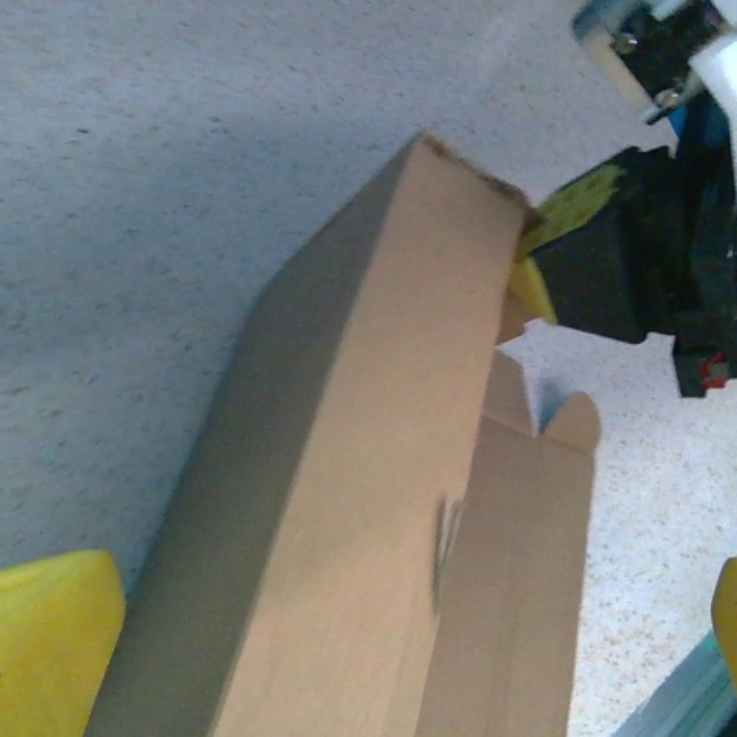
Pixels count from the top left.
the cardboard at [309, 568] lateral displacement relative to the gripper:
left 0.026 meters
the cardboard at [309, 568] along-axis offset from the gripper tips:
0.042 meters
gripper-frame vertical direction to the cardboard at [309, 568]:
down
